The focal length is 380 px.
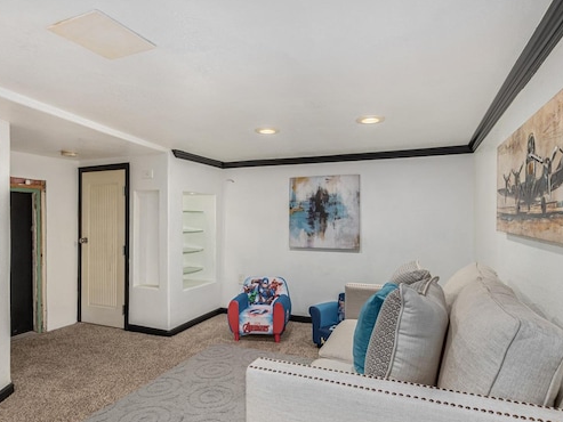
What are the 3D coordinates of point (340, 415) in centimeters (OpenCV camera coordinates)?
(20, 72, 132)

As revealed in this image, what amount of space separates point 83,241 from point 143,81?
338cm

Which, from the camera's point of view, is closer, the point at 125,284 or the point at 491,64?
the point at 491,64

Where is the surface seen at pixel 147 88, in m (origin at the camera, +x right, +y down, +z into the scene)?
(-0.84, -0.76, 2.30)

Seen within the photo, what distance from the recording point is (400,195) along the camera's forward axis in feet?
15.3

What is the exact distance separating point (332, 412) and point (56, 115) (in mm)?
2670

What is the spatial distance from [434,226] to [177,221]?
306 centimetres

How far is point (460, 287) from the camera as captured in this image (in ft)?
6.80

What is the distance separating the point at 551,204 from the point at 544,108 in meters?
0.45

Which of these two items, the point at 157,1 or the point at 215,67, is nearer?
the point at 157,1

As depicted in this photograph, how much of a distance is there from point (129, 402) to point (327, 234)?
3.00 metres

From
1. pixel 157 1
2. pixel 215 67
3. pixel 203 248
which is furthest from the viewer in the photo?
pixel 203 248

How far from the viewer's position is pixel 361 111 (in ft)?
9.55

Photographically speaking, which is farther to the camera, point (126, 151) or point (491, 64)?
point (126, 151)

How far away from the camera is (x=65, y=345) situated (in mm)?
3912

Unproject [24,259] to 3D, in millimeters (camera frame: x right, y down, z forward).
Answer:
(-3071, 578, 4291)

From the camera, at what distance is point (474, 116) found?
3.14 metres

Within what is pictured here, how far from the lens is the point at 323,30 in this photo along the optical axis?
164 cm

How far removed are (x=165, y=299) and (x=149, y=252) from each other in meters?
0.67

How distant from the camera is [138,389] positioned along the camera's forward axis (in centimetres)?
292

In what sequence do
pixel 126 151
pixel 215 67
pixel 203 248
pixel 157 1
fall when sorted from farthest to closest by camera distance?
1. pixel 203 248
2. pixel 126 151
3. pixel 215 67
4. pixel 157 1

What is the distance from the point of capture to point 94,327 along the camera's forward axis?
15.0 ft

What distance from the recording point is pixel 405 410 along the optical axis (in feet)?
4.07
